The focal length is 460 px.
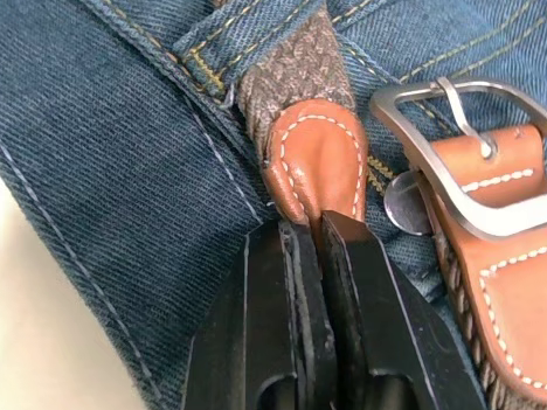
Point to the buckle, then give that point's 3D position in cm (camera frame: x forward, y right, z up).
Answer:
(485, 157), at (10.1, 4.8, 1.1)

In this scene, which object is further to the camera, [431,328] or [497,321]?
[497,321]

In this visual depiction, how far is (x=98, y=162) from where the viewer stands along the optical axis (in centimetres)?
9.3

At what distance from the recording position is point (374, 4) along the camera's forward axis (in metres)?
0.12

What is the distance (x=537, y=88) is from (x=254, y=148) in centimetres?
8.1

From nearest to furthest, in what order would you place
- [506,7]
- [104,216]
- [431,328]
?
[431,328]
[104,216]
[506,7]

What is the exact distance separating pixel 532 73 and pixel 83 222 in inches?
4.73

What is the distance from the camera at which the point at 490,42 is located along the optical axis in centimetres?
12.3

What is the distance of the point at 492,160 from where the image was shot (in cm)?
10.2

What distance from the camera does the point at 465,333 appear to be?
0.315 ft

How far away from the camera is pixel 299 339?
2.53 inches

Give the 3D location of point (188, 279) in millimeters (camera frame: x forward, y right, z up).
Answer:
(94, -17, -15)

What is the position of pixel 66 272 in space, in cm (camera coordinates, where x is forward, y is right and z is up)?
(9.4, -4.2, -1.4)

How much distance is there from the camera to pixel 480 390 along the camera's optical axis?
0.307ft

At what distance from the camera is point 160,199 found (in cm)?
9.5
